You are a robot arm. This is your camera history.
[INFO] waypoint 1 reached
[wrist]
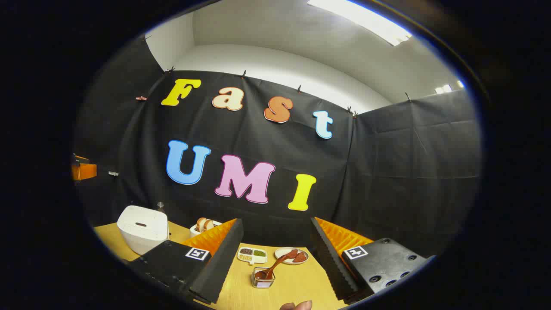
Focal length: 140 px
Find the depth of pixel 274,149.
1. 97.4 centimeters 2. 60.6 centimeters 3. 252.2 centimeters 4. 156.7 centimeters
1.
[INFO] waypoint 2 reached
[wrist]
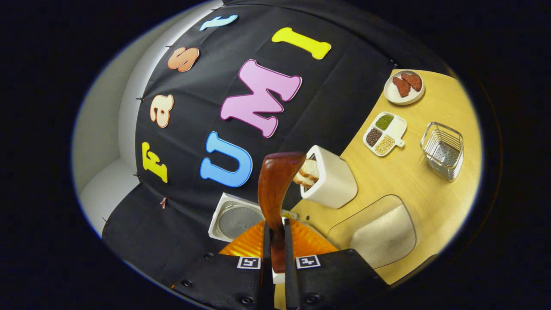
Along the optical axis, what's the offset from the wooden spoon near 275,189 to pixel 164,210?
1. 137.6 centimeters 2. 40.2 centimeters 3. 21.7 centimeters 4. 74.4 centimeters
4.
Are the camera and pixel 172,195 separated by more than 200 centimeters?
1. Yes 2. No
2.
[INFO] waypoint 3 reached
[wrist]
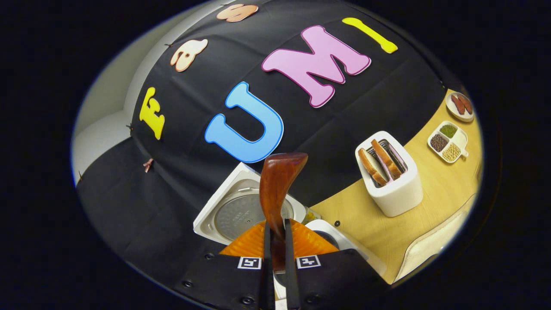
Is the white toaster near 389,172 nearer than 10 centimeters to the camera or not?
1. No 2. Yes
1.
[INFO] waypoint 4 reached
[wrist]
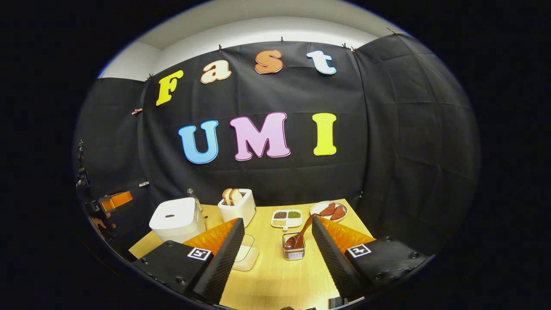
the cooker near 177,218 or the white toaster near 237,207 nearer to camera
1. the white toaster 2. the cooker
2.
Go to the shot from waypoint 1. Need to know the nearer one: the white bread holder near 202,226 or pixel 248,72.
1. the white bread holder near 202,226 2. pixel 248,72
1.
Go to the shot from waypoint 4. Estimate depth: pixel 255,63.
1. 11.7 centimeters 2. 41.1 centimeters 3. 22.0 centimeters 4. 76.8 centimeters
4.
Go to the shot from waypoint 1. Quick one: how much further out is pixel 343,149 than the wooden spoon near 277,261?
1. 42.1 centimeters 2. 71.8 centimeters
2.
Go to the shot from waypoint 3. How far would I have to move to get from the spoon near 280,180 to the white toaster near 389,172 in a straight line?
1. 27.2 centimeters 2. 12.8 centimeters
1.
